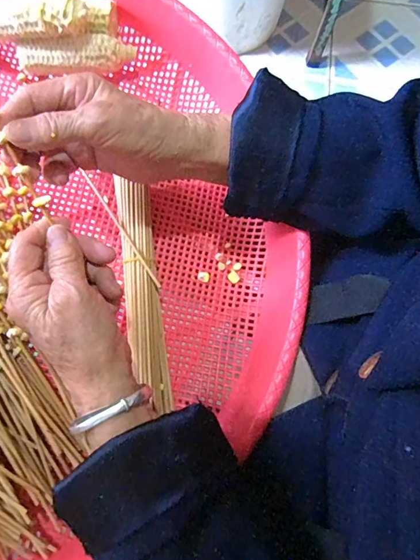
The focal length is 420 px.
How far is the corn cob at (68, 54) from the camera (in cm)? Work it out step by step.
Edge pixels: (16, 55), (136, 53)
Physical size ≈ 11.1 cm
Size in the image = √((136 − 16)² + (55 − 53)²) = 120 px
Depth = focal length × physical size / size in the image = 420 × 11.1 / 120 = 38.9 cm
